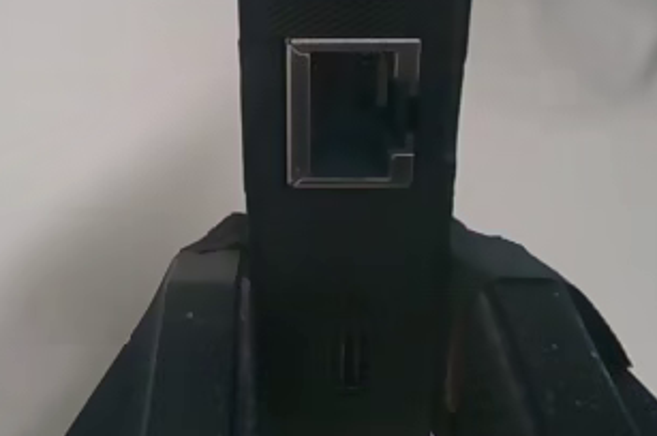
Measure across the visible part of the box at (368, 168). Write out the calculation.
True size ~ 2.0 cm
Edge pixels: (245, 168), (454, 168)
Size in pixels = 454 - 245 = 209 px
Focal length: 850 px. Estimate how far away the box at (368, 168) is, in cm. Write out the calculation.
Distance = focal length * true size / size in pixels = 850 * 2.0 / 209 = 8.1 cm
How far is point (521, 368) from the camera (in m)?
0.068
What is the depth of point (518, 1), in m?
0.280
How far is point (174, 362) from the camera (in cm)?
7.0
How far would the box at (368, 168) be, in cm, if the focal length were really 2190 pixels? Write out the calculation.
Distance = focal length * true size / size in pixels = 2190 * 2.0 / 209 = 21.0 cm
